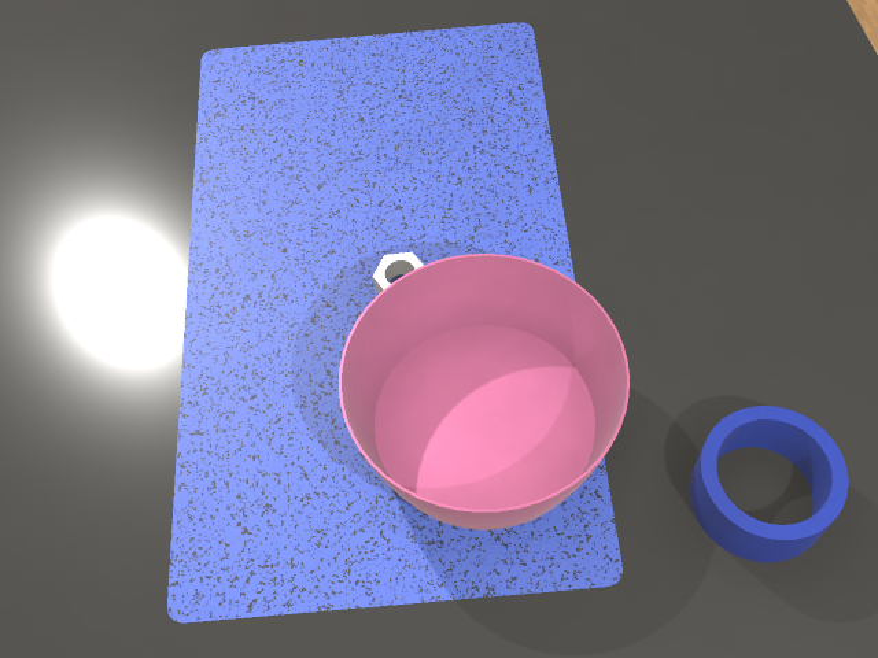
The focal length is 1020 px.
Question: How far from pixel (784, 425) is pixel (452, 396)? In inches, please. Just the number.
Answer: 9.4

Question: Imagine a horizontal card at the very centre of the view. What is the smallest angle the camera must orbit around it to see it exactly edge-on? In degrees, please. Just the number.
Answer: 60

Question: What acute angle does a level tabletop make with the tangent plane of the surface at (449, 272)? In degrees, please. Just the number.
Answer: 82

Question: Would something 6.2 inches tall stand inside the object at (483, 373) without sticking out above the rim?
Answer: no

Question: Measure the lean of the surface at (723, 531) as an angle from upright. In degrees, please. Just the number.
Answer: 0

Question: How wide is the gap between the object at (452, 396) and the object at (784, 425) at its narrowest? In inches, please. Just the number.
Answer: 2.4

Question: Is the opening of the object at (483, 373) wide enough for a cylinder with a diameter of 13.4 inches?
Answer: no

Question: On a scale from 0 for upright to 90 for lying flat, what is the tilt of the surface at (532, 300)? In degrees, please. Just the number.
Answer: 12

